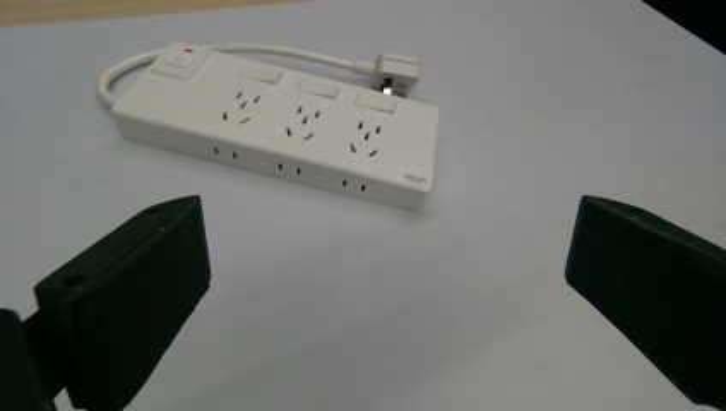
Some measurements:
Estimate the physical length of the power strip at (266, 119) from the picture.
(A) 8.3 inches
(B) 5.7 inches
(A)
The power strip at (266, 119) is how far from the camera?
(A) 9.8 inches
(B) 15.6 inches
(A)
